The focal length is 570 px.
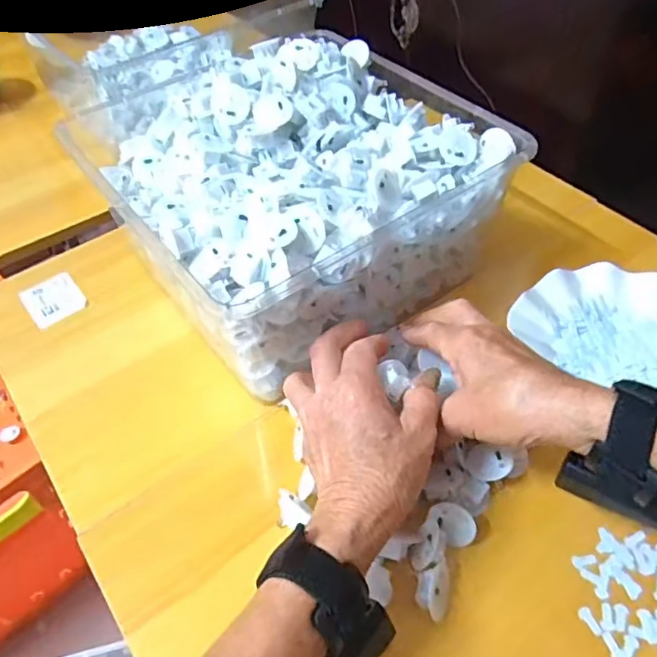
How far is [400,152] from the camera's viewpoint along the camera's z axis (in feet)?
1.550

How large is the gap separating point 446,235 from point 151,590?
33.5 centimetres

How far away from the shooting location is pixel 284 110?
48.7cm

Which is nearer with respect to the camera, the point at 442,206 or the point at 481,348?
the point at 481,348

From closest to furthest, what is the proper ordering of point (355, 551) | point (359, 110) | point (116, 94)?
point (355, 551) → point (359, 110) → point (116, 94)

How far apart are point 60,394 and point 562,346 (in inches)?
17.00

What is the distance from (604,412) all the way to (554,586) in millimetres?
149

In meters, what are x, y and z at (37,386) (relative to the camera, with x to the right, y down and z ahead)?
(-0.250, 0.050, 0.490)

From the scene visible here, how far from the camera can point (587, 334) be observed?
1.640ft

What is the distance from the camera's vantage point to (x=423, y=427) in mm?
346

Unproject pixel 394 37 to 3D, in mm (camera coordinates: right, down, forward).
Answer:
(100, -438, 858)

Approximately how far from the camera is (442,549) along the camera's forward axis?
373 millimetres

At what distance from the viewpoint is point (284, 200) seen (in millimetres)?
431

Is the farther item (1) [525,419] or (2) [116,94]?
(2) [116,94]

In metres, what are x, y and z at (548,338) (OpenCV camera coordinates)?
(0.190, 0.009, 0.494)

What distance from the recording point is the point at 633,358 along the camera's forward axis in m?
0.484

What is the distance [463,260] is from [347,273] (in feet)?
0.572

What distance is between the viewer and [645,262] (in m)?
0.571

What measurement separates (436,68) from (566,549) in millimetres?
707

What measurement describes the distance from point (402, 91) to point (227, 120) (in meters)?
0.170

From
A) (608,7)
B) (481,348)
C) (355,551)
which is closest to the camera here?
(355,551)

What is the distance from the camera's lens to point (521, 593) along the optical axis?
0.375 metres

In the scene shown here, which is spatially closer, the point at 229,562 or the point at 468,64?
the point at 229,562
